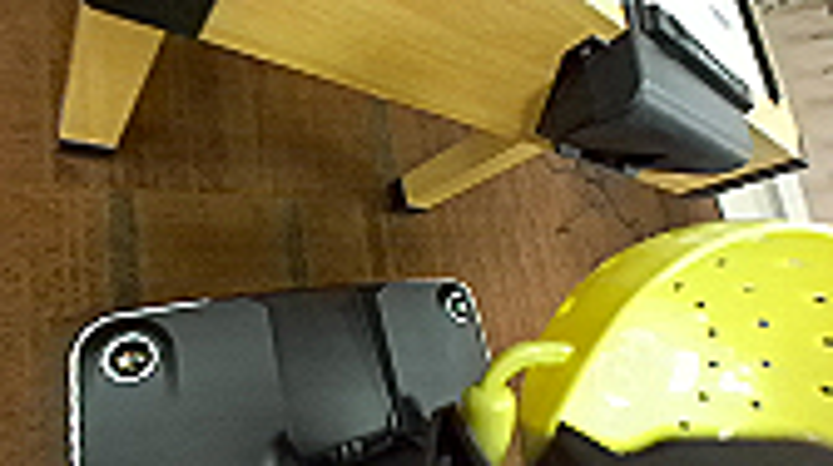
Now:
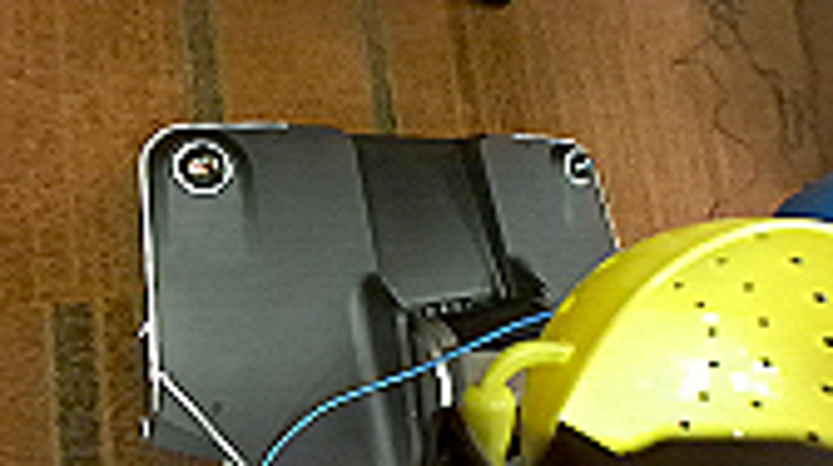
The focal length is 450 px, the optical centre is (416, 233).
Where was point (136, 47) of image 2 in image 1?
[56, 199]
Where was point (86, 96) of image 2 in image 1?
[0, 251]
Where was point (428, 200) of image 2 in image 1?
[333, 348]
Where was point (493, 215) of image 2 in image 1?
[388, 358]
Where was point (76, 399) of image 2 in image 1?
out of view
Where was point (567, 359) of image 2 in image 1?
on the gripper
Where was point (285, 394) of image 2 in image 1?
out of view
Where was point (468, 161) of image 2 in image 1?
[367, 308]
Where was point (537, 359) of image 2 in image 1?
on the gripper
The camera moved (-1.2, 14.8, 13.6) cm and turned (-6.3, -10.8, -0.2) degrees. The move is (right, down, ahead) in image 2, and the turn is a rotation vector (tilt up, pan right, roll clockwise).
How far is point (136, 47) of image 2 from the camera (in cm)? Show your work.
Match in image 1: (56, 199)
Lens distortion: small
With the camera's turn undone = (56, 199) rotated by (6.3, 10.8, 0.2) degrees = (175, 155)
Disparity in y = 155 - 47 = 108 px
Pixels from centre = 155 - 233 = -78 px
Depth = (focal length * move down - pixels from centre * move ahead) / disparity = (450 * 14.8 - (-78) * 13.6) / 108 = (6660 - (-1060.8)) / 108 = 7720.8 / 108 = 71.5 cm
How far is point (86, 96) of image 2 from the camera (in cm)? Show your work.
Match in image 1: (0, 251)
Lens distortion: small
With the camera's turn undone = (0, 251) rotated by (6.3, 10.8, 0.2) degrees = (135, 201)
Disparity in y = 201 - 96 = 105 px
Pixels from centre = 201 - 233 = -32 px
Depth = (focal length * move down - pixels from centre * move ahead) / disparity = (450 * 14.8 - (-32) * 13.6) / 105 = (6660 - (-435.2)) / 105 = 7095.2 / 105 = 67.6 cm
